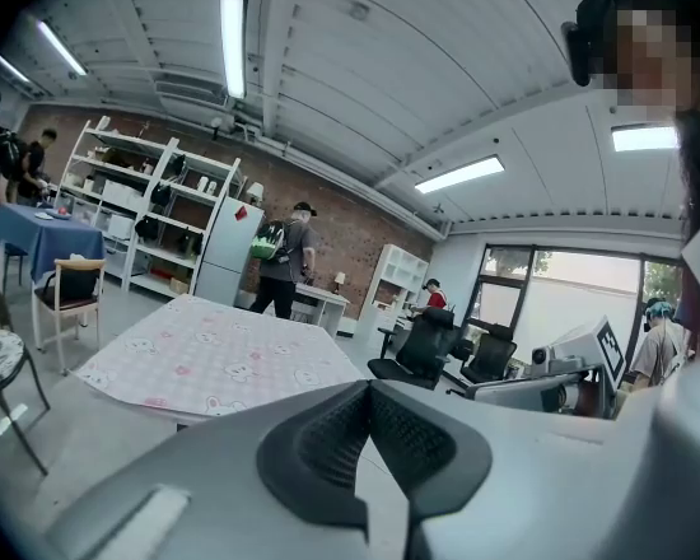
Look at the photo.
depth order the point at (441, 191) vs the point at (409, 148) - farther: point at (441, 191)
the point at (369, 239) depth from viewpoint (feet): 12
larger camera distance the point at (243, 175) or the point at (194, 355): point at (243, 175)
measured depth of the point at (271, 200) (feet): 10
